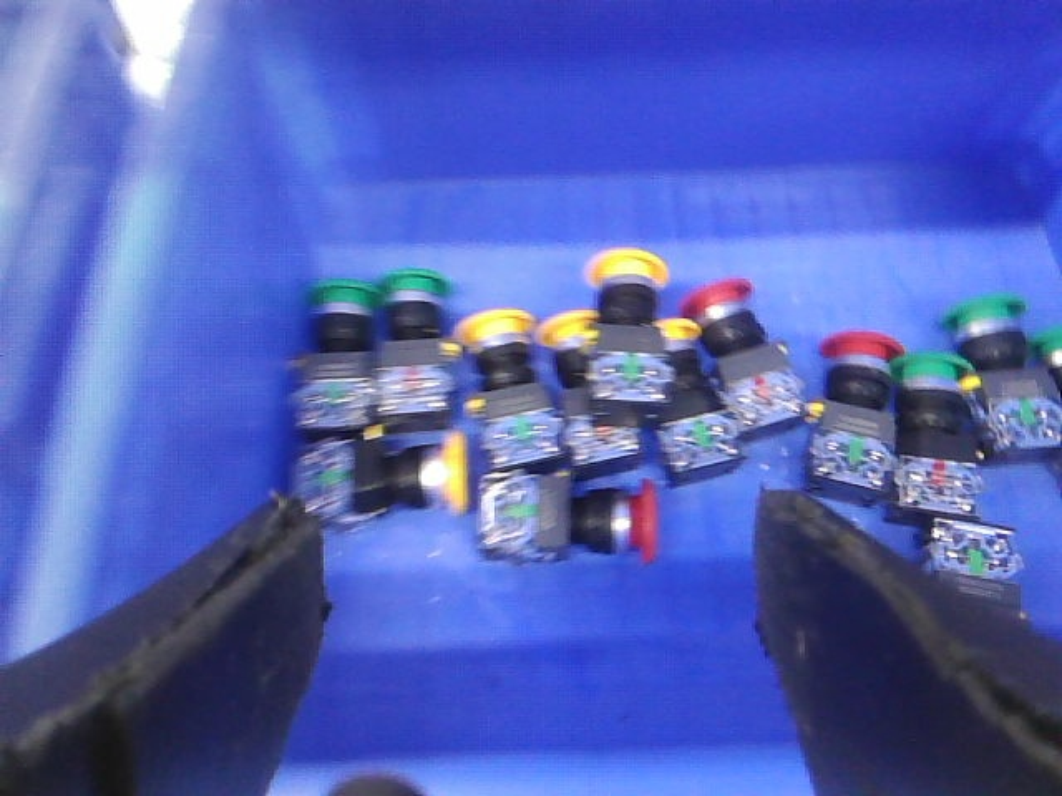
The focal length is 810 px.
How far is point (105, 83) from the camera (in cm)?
34.1
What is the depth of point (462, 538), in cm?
37.7
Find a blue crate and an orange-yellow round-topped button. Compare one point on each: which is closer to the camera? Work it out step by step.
Blue crate: pixel (850, 156), depth ≈ 45.9 cm
Orange-yellow round-topped button: pixel (609, 264), depth ≈ 38.4 cm
Compare the depths: 38.4 < 45.9
Answer: orange-yellow round-topped button
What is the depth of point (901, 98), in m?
0.419
